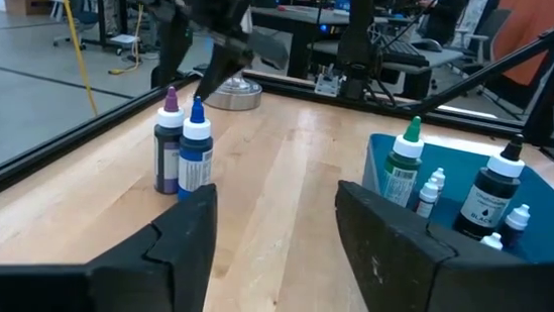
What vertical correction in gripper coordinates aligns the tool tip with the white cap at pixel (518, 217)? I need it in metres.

0.14 m down.

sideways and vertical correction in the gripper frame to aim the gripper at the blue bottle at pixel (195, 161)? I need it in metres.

0.06 m left, 0.08 m down.

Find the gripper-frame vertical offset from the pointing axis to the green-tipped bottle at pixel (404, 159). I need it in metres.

0.08 m down.

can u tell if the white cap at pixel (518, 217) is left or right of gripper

Right.

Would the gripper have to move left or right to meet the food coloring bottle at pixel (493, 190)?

Right.

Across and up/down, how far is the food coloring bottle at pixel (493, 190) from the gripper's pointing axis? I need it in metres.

0.23 m right, 0.10 m down.

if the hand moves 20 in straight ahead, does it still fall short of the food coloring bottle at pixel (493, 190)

No.

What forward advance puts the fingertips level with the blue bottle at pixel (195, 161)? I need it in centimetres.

~20 cm.

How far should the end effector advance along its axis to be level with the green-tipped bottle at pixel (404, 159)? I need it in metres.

~0.20 m.

